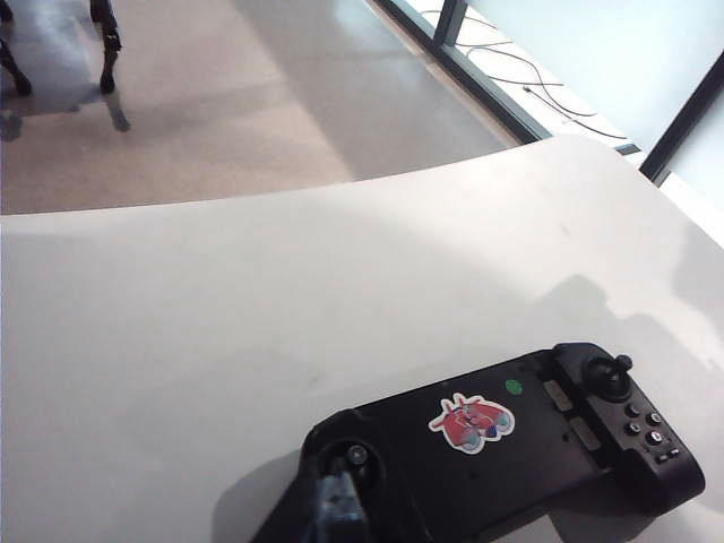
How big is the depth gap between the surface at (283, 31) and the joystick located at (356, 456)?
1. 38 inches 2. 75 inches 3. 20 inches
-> 2
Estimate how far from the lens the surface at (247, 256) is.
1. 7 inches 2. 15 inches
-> 2
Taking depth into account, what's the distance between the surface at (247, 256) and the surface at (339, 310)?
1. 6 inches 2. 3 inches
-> 2
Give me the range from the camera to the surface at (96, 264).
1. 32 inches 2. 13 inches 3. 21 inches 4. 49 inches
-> 2
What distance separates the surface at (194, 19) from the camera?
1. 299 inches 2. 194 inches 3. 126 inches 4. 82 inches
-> 4
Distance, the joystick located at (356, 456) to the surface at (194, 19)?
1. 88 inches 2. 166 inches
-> 1
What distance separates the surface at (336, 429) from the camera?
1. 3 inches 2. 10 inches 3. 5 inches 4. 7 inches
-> 2
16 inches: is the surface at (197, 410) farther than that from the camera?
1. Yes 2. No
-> 2
